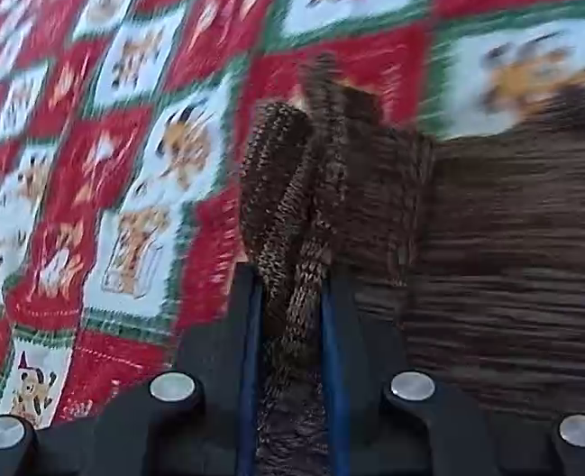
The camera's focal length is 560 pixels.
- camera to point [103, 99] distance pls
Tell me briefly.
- Looks like 0.372 metres.
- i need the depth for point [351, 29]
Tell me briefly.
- Estimated at 0.238 metres.
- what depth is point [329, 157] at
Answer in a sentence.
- The camera is 0.122 metres from point [329, 157].
